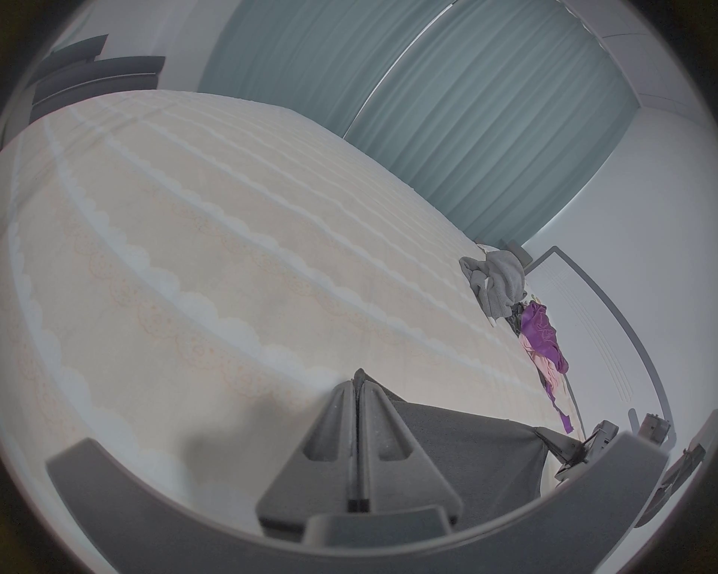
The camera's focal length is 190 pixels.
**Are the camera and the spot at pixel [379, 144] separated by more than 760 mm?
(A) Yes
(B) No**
(A) Yes

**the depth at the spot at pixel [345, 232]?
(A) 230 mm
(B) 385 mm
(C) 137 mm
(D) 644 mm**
(A) 230 mm

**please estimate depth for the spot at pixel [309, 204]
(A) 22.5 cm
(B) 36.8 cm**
(A) 22.5 cm

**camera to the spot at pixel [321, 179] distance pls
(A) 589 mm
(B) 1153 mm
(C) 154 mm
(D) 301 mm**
(D) 301 mm

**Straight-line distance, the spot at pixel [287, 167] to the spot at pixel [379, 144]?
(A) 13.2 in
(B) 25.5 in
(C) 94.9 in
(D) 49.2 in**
(D) 49.2 in

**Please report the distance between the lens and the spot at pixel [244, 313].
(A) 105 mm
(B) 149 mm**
(A) 105 mm

